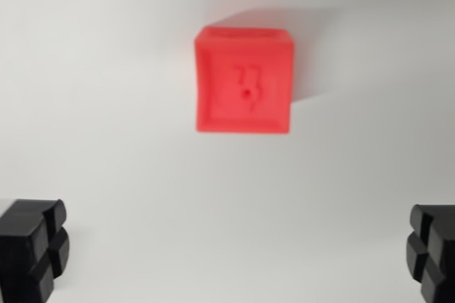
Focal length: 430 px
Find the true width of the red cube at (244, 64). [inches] 2.0
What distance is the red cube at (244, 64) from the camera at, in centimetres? 23.6
